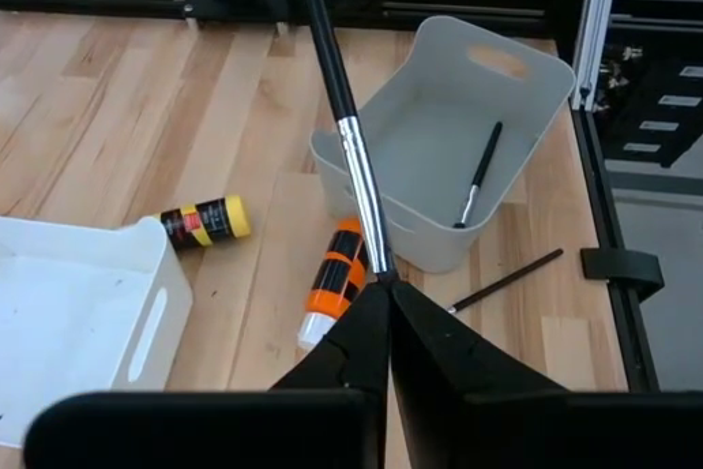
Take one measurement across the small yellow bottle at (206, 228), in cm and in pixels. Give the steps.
Physical size: about 3.3 cm
Endpoints: (200, 203), (210, 244)
Size in the image = sqrt((210 - 200)^2 + (244 - 203)^2) = 42 px
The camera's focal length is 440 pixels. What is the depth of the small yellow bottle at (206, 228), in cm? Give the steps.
Distance from the camera = focal length * physical size / size in the image = 440 * 3.3 / 42 = 34.6 cm
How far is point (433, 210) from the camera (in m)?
0.373
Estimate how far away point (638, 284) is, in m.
0.337
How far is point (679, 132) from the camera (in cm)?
57.0
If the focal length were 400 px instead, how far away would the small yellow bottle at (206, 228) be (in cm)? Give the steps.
Distance from the camera = focal length * physical size / size in the image = 400 * 3.3 / 42 = 31.4 cm
